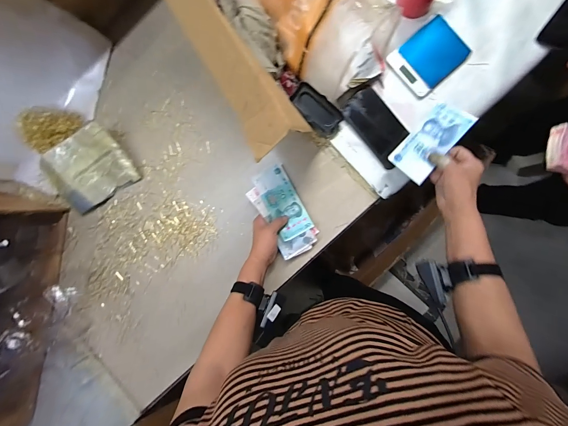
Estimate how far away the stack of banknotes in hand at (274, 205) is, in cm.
57.6
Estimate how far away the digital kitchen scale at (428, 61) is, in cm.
54.5
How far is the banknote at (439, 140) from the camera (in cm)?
48.6
